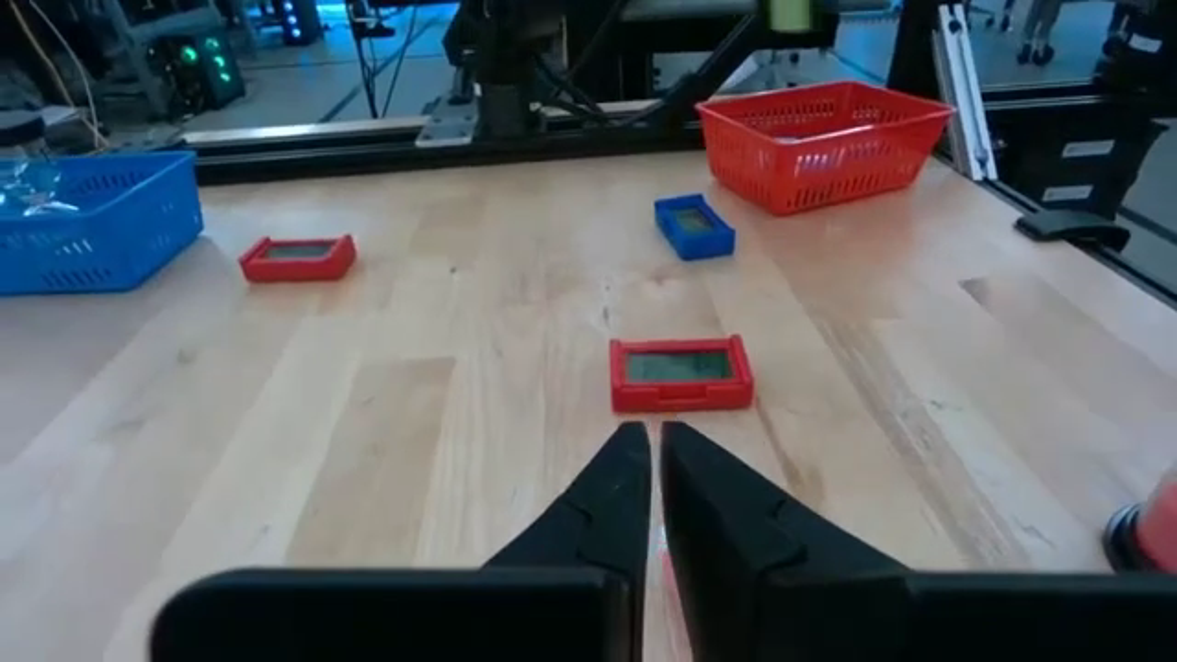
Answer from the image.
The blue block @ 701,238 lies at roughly thirty-seven centimetres from the camera.
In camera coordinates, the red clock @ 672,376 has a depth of twenty-seven centimetres.
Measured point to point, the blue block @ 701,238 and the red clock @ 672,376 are thirteen centimetres apart.
